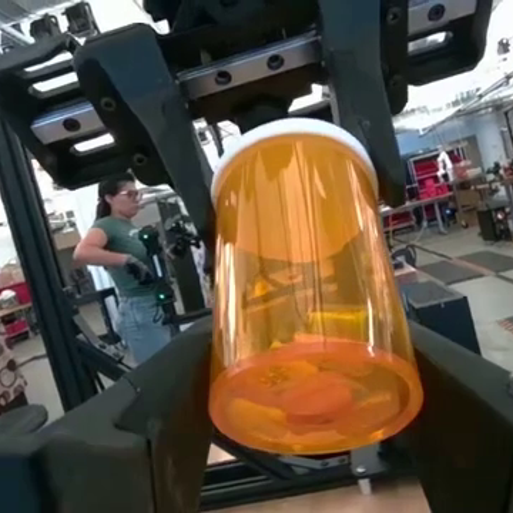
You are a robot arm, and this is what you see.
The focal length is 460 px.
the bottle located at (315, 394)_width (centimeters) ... 3.7
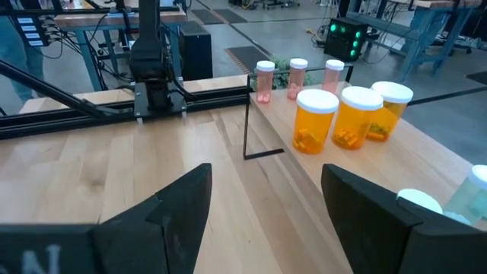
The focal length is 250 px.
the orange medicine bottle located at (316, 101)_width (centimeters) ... 3.9
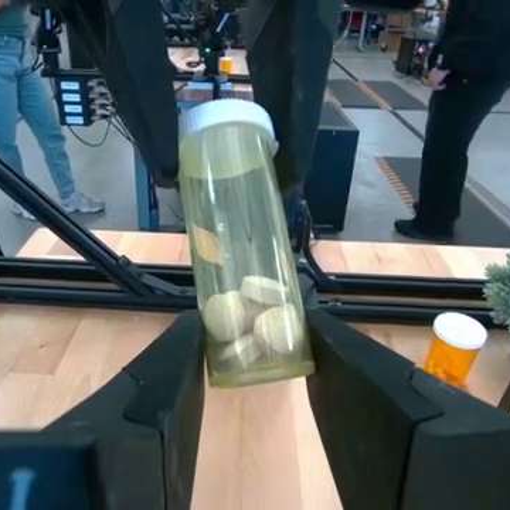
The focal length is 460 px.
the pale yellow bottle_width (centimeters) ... 2.2
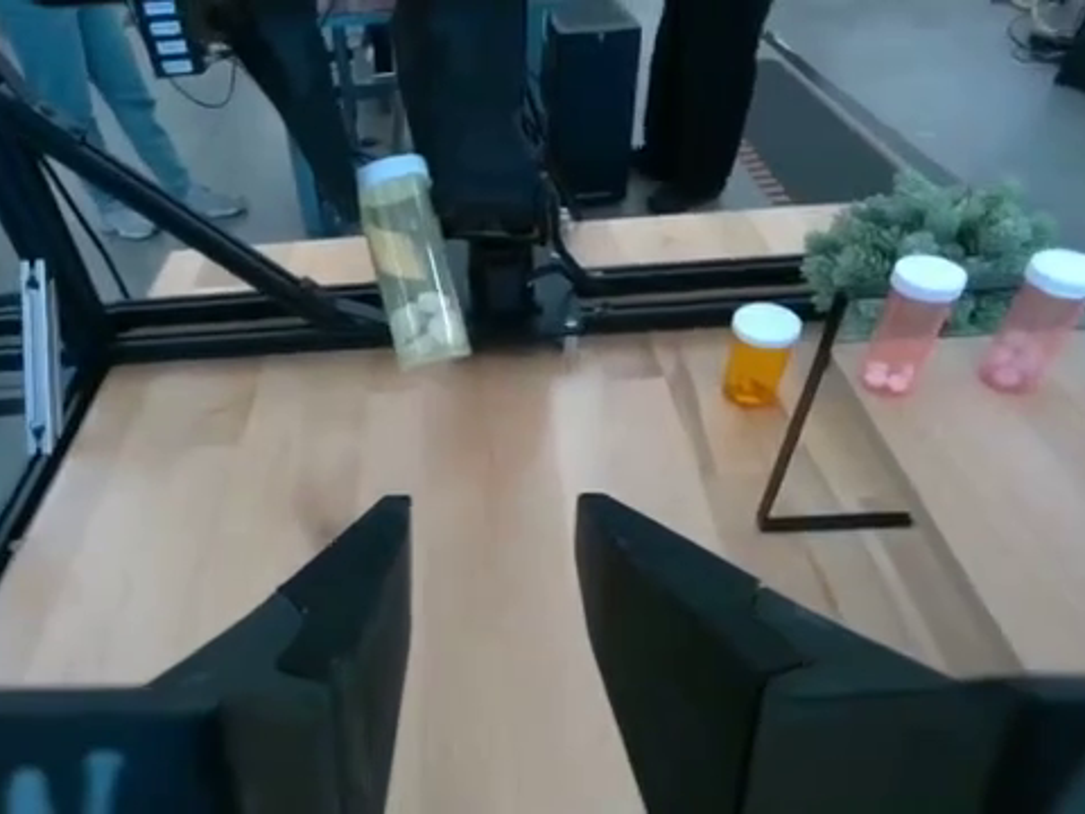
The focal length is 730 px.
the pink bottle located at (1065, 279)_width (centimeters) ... 2.8
